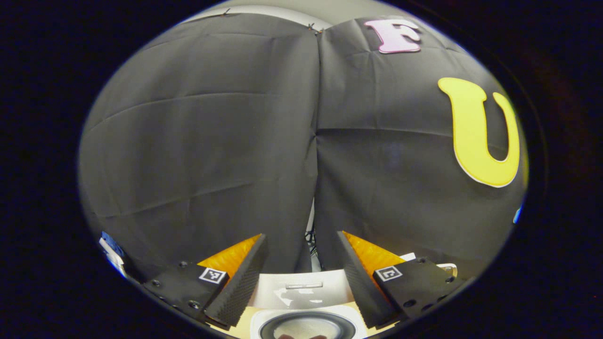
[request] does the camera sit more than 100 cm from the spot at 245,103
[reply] No.
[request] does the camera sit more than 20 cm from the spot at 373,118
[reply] Yes.
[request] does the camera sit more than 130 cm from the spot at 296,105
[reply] No.
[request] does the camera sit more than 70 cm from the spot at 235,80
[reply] No.
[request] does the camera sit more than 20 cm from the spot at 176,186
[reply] Yes.
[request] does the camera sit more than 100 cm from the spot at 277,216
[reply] No.
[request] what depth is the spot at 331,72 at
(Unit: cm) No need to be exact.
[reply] Around 53 cm.
